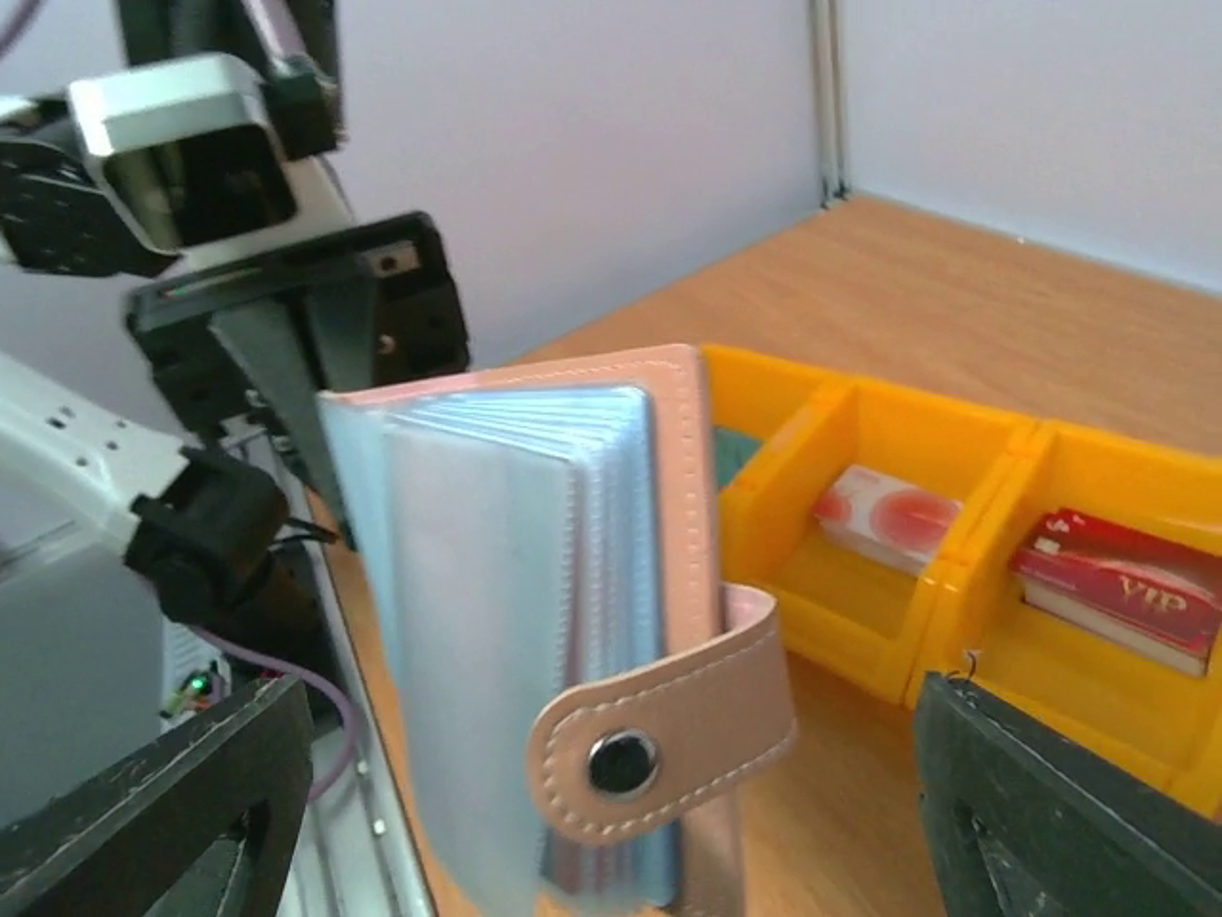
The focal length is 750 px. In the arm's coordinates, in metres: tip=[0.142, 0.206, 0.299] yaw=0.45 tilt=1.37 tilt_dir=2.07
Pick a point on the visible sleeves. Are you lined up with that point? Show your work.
Visible sleeves: pixel (506, 612)
Going straight down, the gripper lands at: (612, 724)
Error right in the image ≈ -0.023 m
Error up in the image ≈ 0.035 m
Image right, in the arm's axes = (cos(yaw), sin(yaw)) = (cos(0.45), sin(0.45)) = (0.900, 0.435)
Image up, in the arm's axes = (-sin(yaw), cos(yaw)) = (-0.435, 0.900)
Move = error right · image right + error up · image up = -0.023 · (0.900, 0.435) + 0.035 · (-0.435, 0.900) = (-0.036, 0.021) m
Goal = tip + move = (0.142, 0.206) + (-0.036, 0.021) = (0.106, 0.227) m
Length of the move = √((-0.036)² + 0.021²) = 0.042 m
Lined up (within 0.02 m)? 0.042 ≥ 0.02, so no
